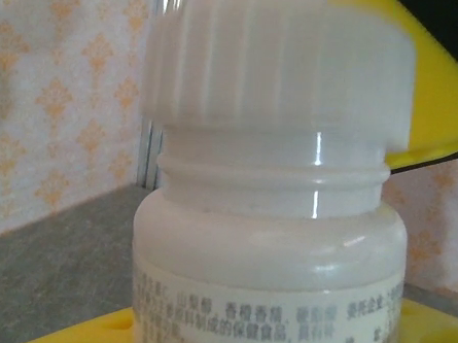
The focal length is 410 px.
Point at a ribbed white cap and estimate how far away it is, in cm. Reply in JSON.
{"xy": [235, 64], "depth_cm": 5.7}
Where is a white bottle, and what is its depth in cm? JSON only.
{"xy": [269, 246], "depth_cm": 5.5}
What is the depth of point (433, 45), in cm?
10.1
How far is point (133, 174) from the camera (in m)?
0.73
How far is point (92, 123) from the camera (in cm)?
59.9
